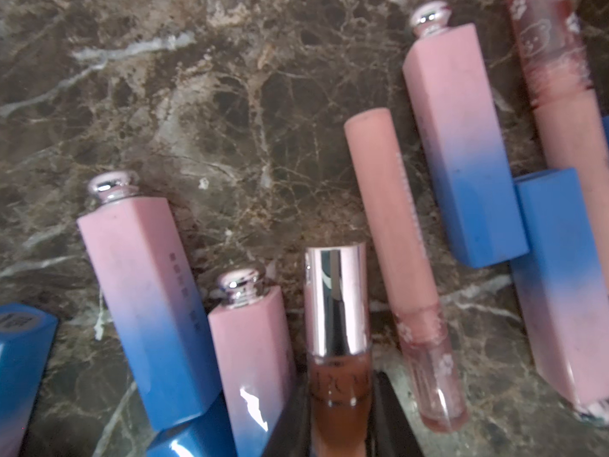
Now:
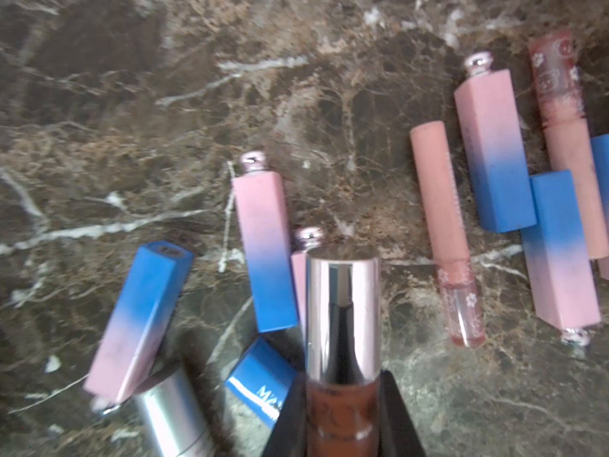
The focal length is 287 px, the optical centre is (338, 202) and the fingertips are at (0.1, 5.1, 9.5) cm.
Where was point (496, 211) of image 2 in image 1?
[467, 237]
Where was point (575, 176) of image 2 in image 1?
[582, 176]
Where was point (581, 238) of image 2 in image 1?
[596, 267]
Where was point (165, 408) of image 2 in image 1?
out of view
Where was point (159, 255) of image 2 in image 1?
out of view
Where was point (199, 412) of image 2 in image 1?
out of view
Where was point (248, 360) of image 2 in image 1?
out of view
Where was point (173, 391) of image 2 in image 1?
out of view
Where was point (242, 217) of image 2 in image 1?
[99, 269]
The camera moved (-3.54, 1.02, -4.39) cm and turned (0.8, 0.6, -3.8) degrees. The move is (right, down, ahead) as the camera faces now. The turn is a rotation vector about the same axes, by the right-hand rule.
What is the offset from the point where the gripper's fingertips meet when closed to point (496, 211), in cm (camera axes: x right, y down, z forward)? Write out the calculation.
In image 1: (467, 237)
Lens distortion: small
With the camera's turn undone = (467, 237) rotated by (-0.8, -0.6, 3.8) degrees = (461, 249)
Parallax in y = 249 - 211 = 38 px
Pixels from centre = 249 - 202 = 47 px
Depth = (focal length * move down - pixels from centre * move ahead) / parallax = (287 * 1.02 - 47 * (-4.39)) / 38 = (292.74 - (-206.33)) / 38 = 499.07 / 38 = 13.1 cm
Right of the camera = (x - centre x) * depth / focal length = (496 - 338) * 13.1 / 287 = 7.2 cm
Down from the camera = (y - centre y) * depth / focal length = (211 - 202) * 13.1 / 287 = 0.4 cm
From the fingertips = (right, down, depth) - fingertips = (7.2, 0.4, 13.1) - (0.1, 5.1, 9.5) = (7.1, -4.7, 3.6) cm
Between the fingers? no
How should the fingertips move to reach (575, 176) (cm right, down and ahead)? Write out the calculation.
In image 1: (582, 176)
Lens distortion: small
With the camera's turn undone = (582, 176) rotated by (-0.8, -0.6, 3.8) degrees = (578, 196)
Parallax in y = 196 - 176 = 20 px
Pixels from centre = 196 - 202 = -6 px
Depth = (focal length * move down - pixels from centre * move ahead) / parallax = (287 * 1.02 - (-6) * (-4.39)) / 20 = (292.74 - 26.34) / 20 = 266.4 / 20 = 13.3 cm
Right of the camera = (x - centre x) * depth / focal length = (575 - 338) * 13.3 / 287 = 11.0 cm
Down from the camera = (y - centre y) * depth / focal length = (176 - 202) * 13.3 / 287 = -1.2 cm
From the fingertips = (right, down, depth) - fingertips = (11.0, -1.2, 13.3) - (0.1, 5.1, 9.5) = (10.9, -6.3, 3.8) cm
Between the fingers? no
